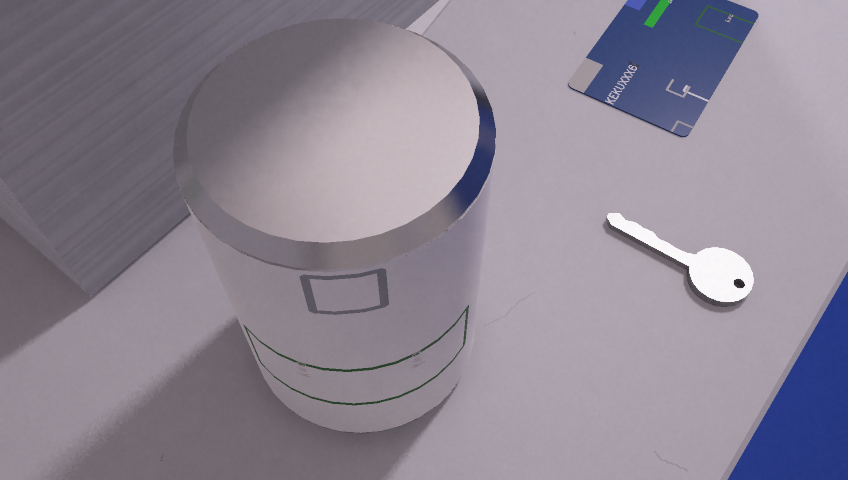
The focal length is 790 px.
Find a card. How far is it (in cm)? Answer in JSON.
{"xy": [664, 59], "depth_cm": 34.0}
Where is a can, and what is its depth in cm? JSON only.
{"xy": [345, 213], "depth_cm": 16.5}
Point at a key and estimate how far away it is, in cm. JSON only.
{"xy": [701, 267], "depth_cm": 28.1}
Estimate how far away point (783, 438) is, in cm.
106.5
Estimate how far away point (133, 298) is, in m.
0.279
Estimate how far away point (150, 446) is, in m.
0.251
